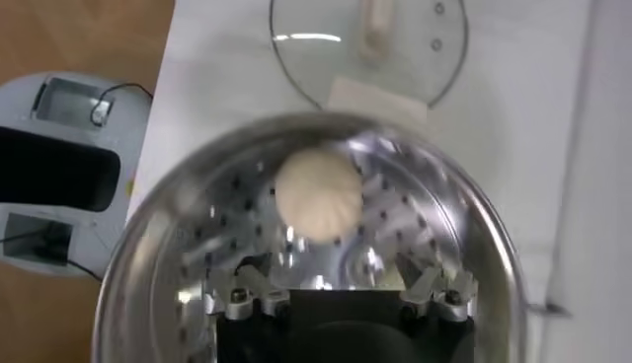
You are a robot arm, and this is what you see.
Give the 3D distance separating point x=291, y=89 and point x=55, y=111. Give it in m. Somewhere around 0.898 m.
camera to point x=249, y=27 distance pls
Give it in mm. About 439 mm from the camera.
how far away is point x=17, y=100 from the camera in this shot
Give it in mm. About 885 mm from the camera.
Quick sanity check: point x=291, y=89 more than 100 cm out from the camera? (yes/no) no
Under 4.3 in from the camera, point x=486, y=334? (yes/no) no
